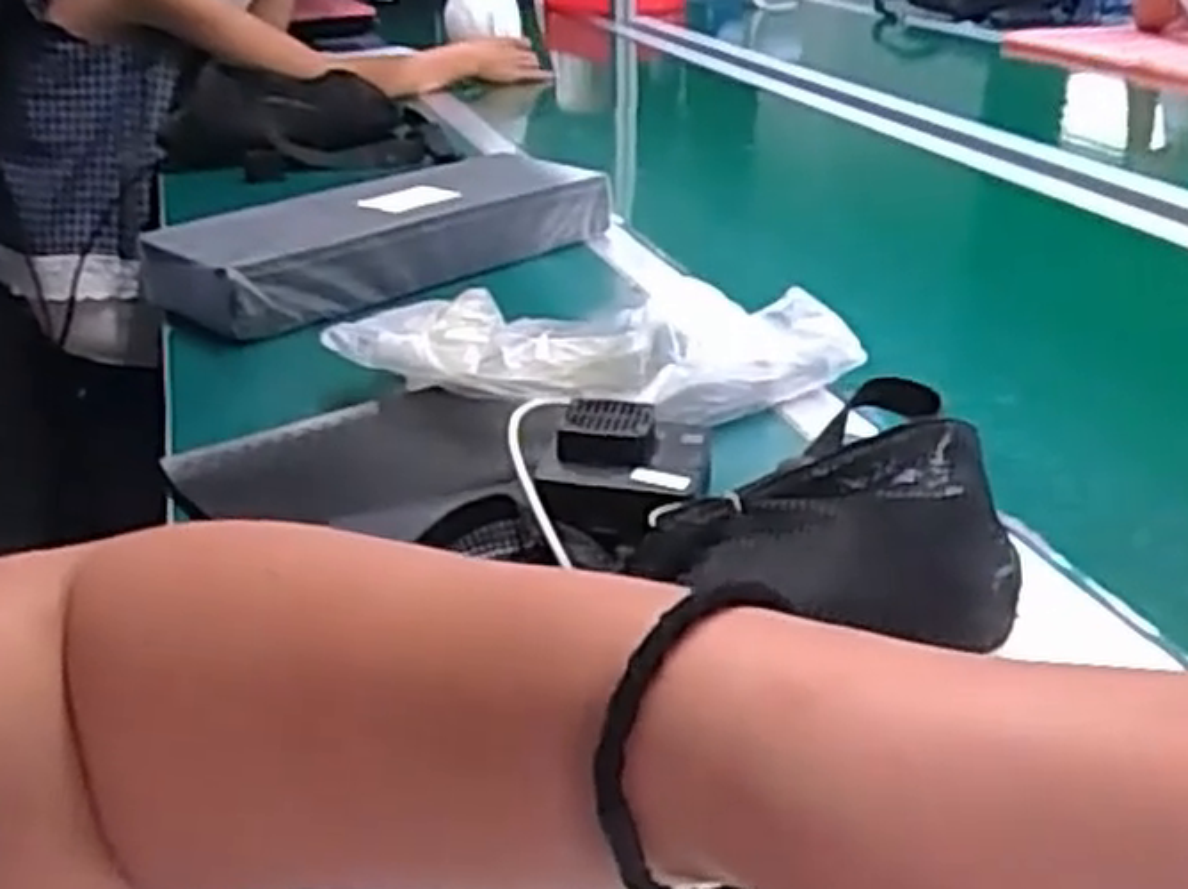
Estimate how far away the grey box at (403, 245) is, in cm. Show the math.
Edge pixels: (145, 298), (608, 191)
True size ≈ 38.0 cm
Size in the image = √((608 − 145)² + (298 − 191)²) = 475 px
Focal length ≈ 1270 px
Depth = focal length × true size / size in the image = 1270 × 38.0 / 475 = 101.6 cm
